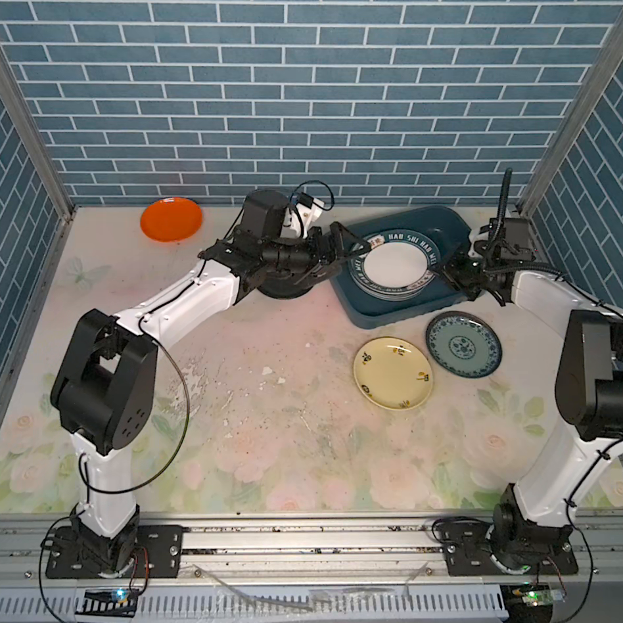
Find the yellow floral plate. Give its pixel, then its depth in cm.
(390, 373), 95.4 cm
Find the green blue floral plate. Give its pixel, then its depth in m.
(466, 345), 0.990 m
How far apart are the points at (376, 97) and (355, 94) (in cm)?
5.0
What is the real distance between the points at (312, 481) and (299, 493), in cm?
3.0
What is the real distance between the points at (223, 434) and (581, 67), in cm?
102.1
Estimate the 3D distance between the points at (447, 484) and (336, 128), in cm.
74.3
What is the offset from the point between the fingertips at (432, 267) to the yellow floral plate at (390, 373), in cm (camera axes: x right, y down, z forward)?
-9.8, 20.7, -4.7
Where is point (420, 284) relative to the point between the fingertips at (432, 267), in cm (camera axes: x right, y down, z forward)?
-3.1, 3.2, -2.6
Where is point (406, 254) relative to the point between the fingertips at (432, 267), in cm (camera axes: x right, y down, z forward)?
-2.9, -2.6, 9.2
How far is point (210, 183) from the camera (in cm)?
123.9
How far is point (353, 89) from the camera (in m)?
1.022
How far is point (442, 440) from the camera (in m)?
0.870
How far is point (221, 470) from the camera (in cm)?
83.5
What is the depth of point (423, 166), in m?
1.189
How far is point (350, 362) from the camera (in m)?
0.962
